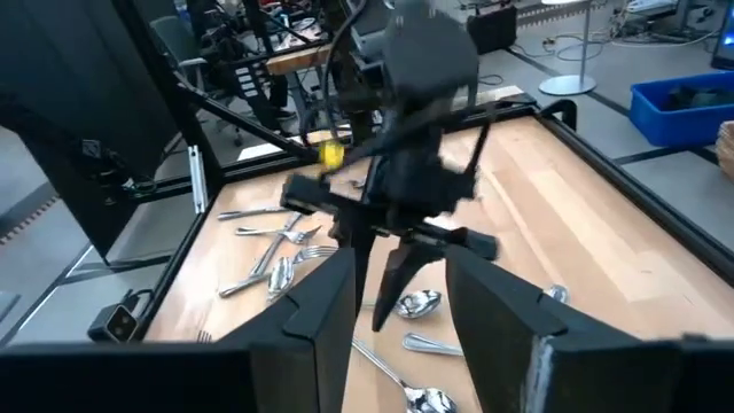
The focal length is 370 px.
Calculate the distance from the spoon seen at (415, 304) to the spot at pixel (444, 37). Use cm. About 29.8 centimetres.
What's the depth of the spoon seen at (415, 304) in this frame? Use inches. About 17.3 inches.
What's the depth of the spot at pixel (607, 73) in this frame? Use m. About 3.094 metres.
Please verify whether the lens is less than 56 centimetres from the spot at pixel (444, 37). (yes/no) Yes.
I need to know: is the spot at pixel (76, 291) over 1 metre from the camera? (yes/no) Yes.
